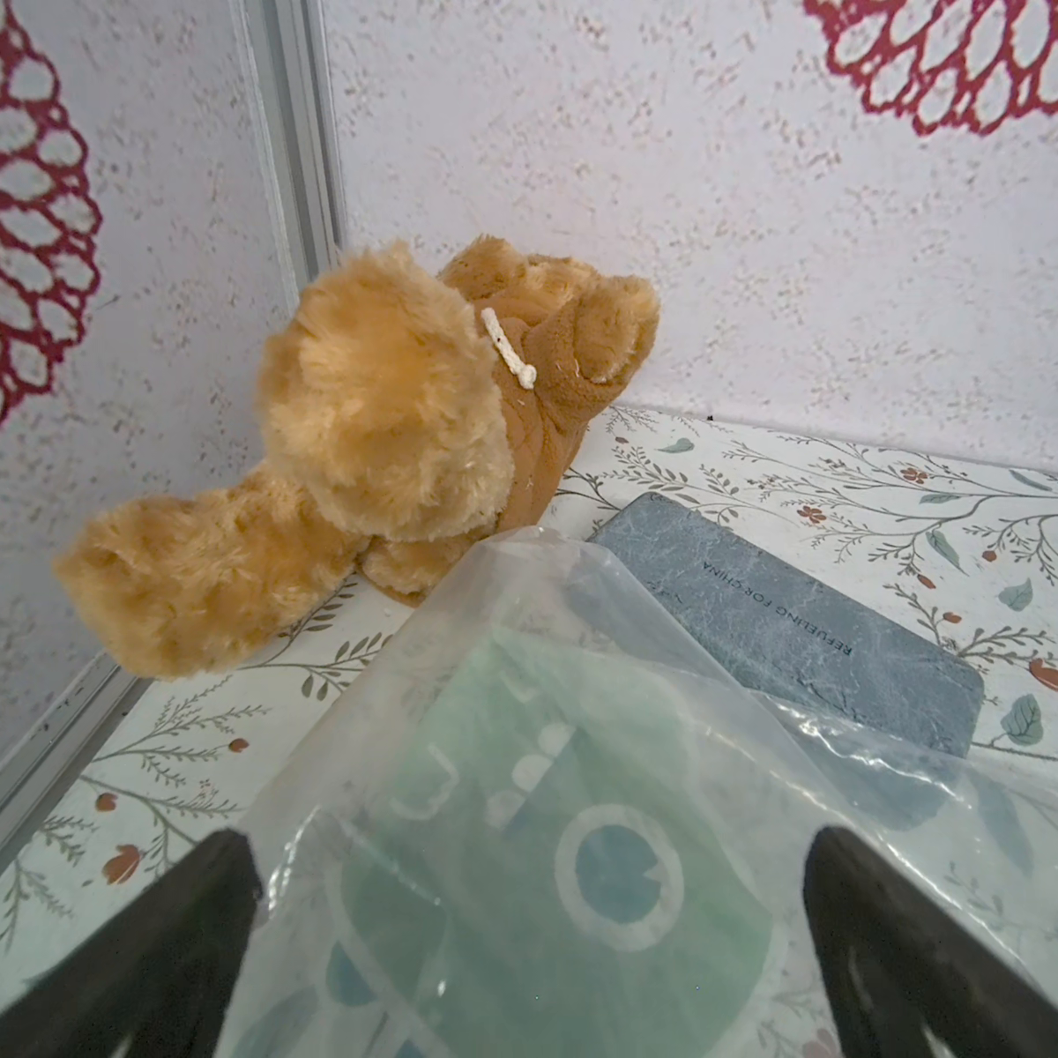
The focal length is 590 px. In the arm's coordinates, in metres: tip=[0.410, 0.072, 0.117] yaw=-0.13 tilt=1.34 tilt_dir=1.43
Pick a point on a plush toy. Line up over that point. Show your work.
Plush toy: at (429, 387)
Where the gripper would land: (532, 1039)
Error right in the picture: about -0.029 m
Error up in the picture: about 0.087 m
Picture right, in the arm's axes = (cos(yaw), sin(yaw)) = (cos(-0.13), sin(-0.13)) = (0.992, -0.130)
Picture up, in the arm's axes = (-sin(yaw), cos(yaw)) = (0.130, 0.992)
Move = error right * picture right + error up * picture up = -0.029 * (0.992, -0.130) + 0.087 * (0.130, 0.992) = (-0.017, 0.090) m
New position = tip + move = (0.410, 0.072) + (-0.017, 0.090) = (0.393, 0.162) m
Distance to move = sqrt((-0.017)^2 + 0.090^2) = 0.092 m
Lined up already (within 0.02 m)? 0.092 >= 0.02, so no
